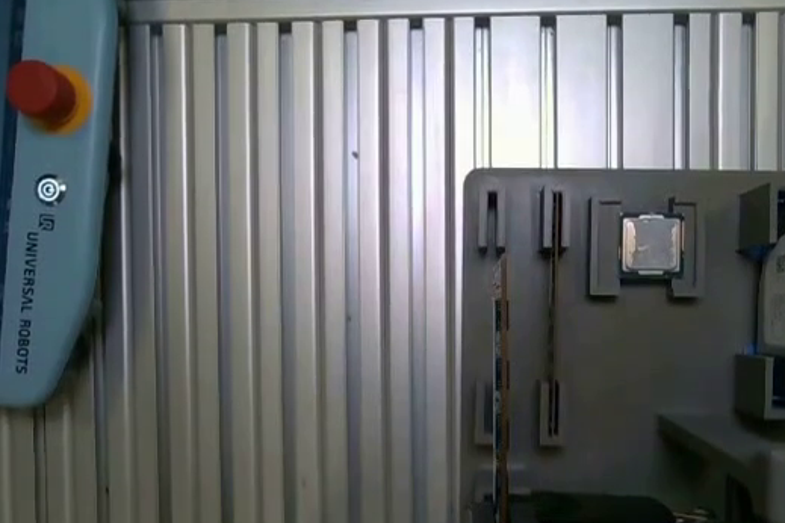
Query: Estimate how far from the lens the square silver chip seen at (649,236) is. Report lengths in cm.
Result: 33.5 centimeters
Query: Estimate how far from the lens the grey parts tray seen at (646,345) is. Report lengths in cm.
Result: 34.8 centimeters
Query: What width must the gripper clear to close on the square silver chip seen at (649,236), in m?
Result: 0.033 meters
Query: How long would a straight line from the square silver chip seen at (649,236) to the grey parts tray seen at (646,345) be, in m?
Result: 0.063 meters
